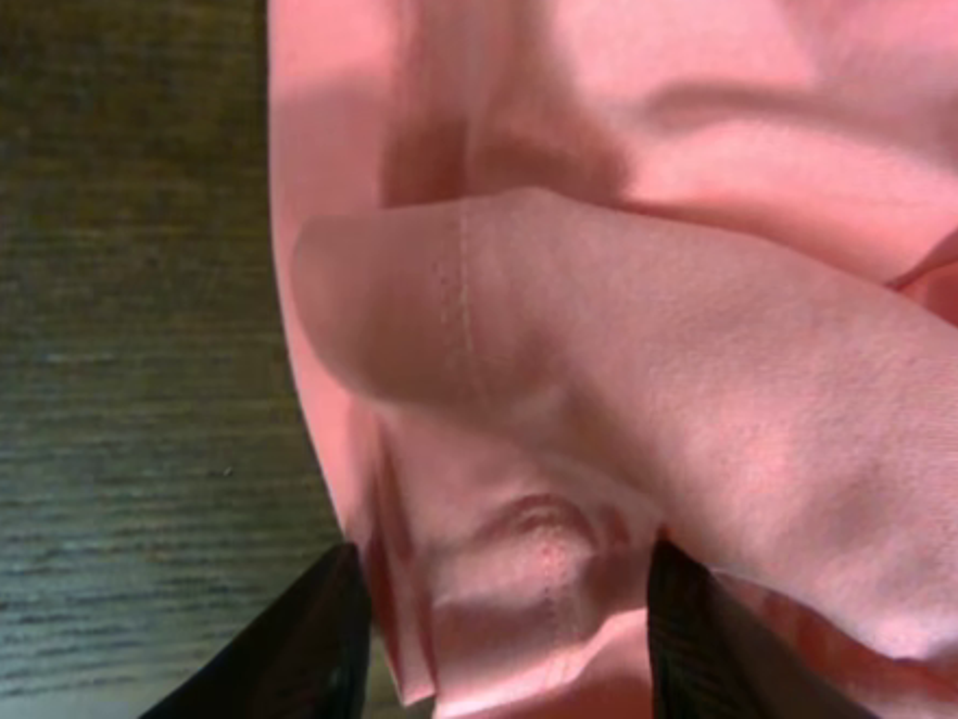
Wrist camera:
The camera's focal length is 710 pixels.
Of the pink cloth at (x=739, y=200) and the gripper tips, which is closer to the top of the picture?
The pink cloth at (x=739, y=200) is closer to the top edge than the gripper tips.
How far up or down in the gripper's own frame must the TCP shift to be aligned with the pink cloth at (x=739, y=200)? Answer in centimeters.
Shift 4.7 centimeters up.
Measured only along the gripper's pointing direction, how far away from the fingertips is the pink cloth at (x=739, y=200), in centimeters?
1.9 centimeters.
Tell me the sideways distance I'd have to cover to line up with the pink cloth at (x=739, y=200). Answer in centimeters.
Probably 3.0 centimeters to the right.
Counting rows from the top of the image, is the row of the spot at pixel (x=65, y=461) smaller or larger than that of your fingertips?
The row number is smaller for the spot at pixel (x=65, y=461).
